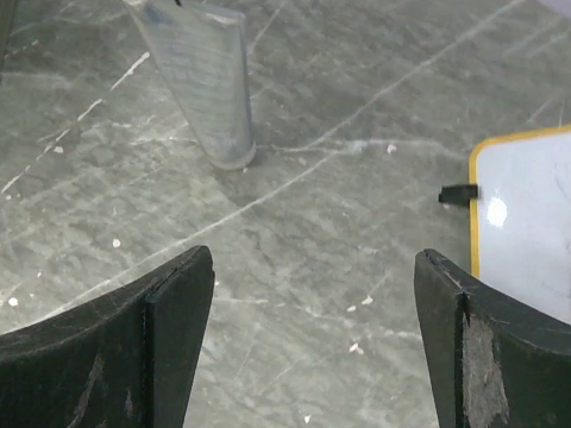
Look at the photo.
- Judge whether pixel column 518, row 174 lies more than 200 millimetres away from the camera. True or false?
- True.
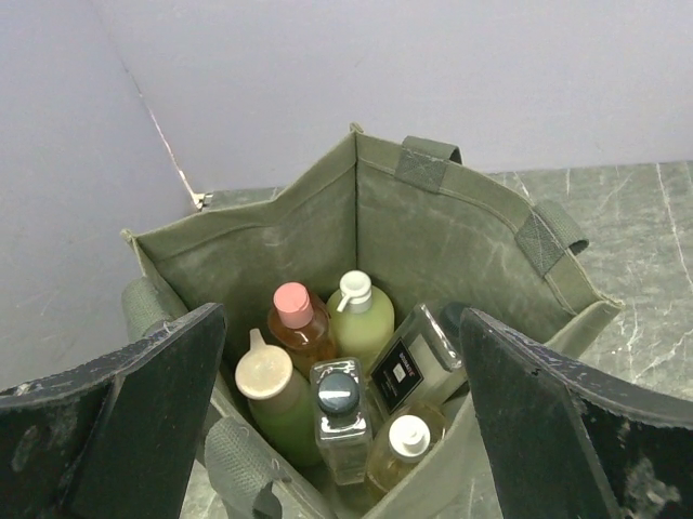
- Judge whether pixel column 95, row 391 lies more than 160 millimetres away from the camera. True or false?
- False.
